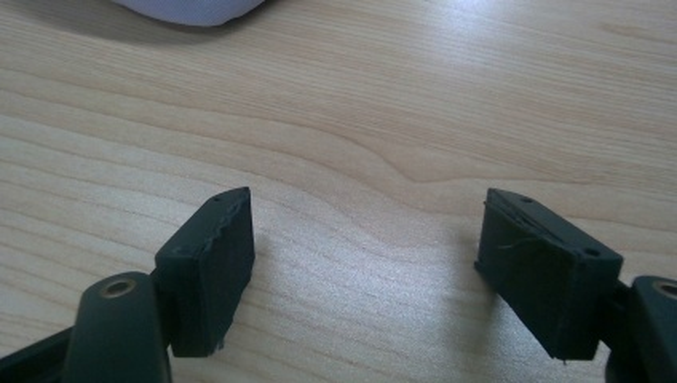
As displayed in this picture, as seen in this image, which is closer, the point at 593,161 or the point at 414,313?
the point at 414,313

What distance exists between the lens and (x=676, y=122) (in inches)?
5.27

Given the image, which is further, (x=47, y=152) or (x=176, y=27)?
(x=176, y=27)

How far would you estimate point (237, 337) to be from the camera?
0.095 m

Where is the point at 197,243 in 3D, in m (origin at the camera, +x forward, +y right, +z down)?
(0.066, -0.027, 0.010)

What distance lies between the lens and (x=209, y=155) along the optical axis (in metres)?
0.125

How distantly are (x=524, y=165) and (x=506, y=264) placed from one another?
58 mm

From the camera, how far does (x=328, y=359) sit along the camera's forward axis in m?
0.093

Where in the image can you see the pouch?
[192,8]

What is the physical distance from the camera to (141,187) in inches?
4.64

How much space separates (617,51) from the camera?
6.04 inches

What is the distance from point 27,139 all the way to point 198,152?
6.5cm

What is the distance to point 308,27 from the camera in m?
0.160

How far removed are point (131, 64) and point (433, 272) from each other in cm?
14.8

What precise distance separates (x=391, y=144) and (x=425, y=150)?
1.2cm

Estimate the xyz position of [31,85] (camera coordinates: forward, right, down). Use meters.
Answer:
(0.141, -0.126, -0.043)

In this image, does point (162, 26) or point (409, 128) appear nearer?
point (409, 128)

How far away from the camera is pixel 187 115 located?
134 mm
